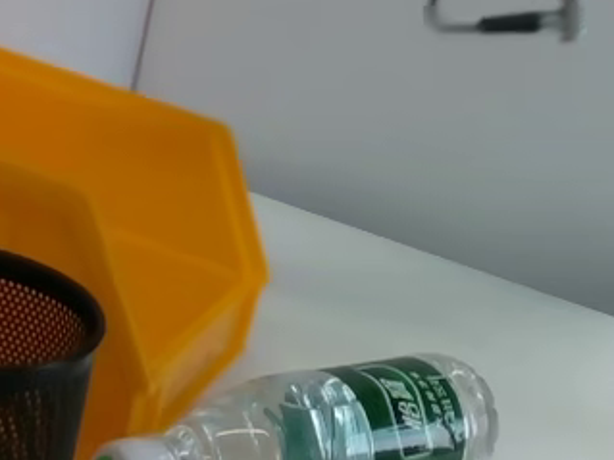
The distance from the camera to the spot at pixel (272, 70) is 879 millimeters.
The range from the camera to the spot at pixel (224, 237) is 521 millimeters.
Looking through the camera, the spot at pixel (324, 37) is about 863 millimeters away.
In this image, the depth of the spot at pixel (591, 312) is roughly 798 millimeters.
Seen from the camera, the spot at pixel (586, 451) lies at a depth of 585 millimeters.
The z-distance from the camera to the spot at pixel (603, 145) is 839 millimeters.
